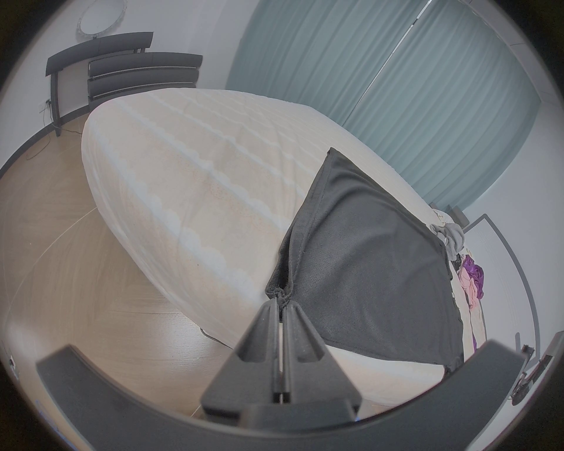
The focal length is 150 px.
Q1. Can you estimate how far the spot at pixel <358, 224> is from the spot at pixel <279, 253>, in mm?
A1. 143 mm

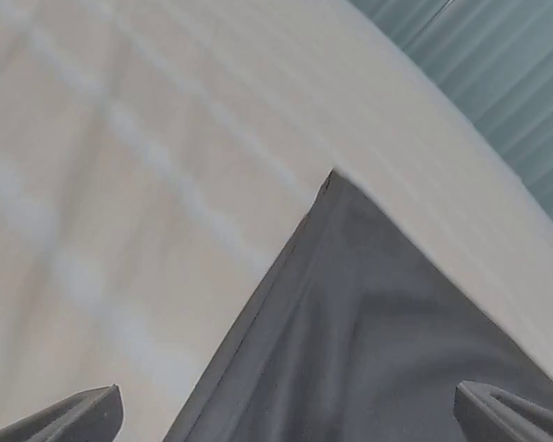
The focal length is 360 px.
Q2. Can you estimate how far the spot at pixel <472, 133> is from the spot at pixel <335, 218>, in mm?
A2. 874 mm

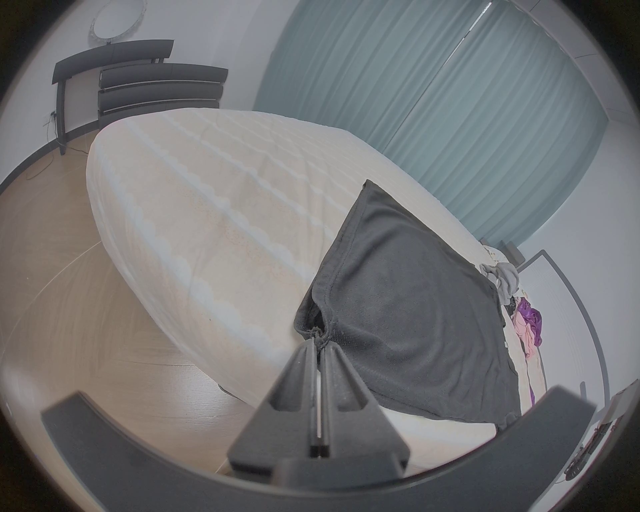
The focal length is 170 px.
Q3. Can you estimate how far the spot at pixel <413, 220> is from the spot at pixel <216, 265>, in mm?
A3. 394 mm

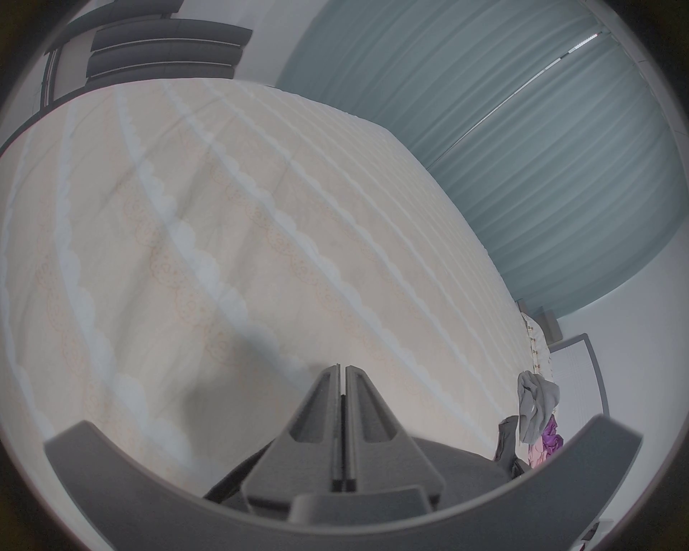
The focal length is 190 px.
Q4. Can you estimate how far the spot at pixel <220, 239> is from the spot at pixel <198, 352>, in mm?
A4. 73 mm

